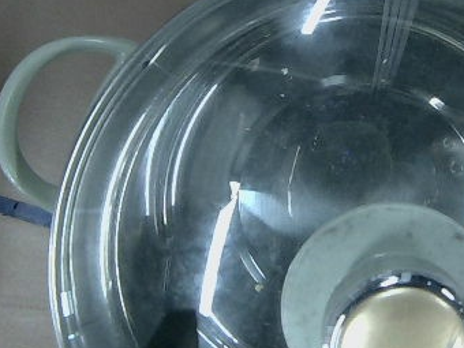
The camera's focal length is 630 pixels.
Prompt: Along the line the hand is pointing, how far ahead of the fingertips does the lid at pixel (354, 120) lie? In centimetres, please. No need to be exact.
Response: Only counting the approach direction, the lid at pixel (354, 120) is forward of the fingertip plane by 13 centimeters.

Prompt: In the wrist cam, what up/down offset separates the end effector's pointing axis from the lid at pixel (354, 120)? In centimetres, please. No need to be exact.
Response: The up/down offset of the lid at pixel (354, 120) from the tool axis, in the end effector's frame, is 3 centimeters up.

